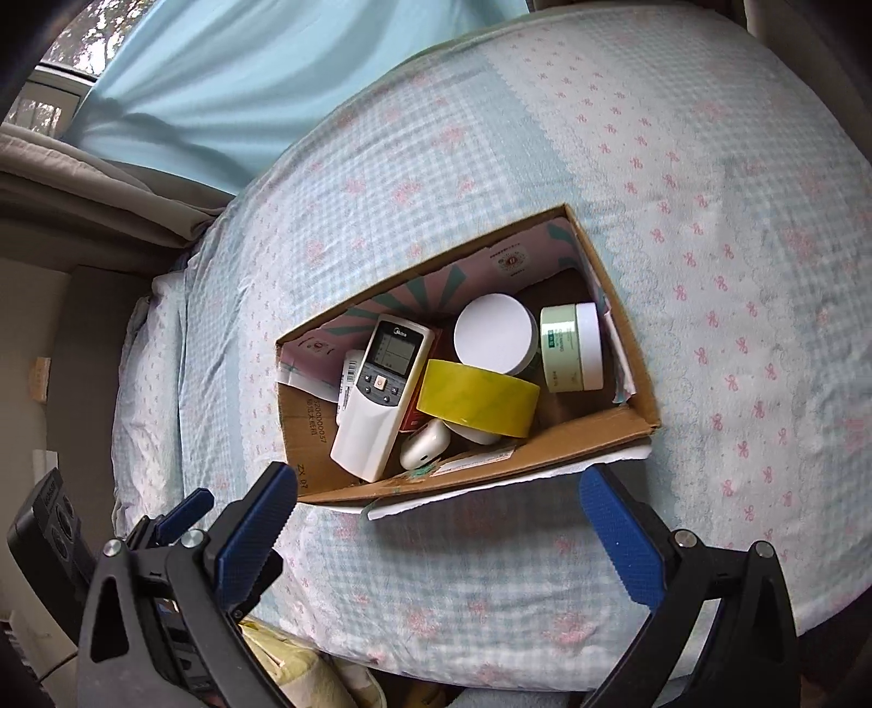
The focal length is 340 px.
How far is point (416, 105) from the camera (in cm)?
42.3
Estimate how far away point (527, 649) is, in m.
0.251
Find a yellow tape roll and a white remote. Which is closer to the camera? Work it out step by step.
Yellow tape roll: at (489, 402), depth ~ 23.4 cm
White remote: at (398, 347), depth ~ 30.5 cm
Compare the depths: 23.4 < 30.5
Closer: yellow tape roll
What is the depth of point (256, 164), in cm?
83.8
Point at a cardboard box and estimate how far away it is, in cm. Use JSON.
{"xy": [604, 426], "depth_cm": 20.9}
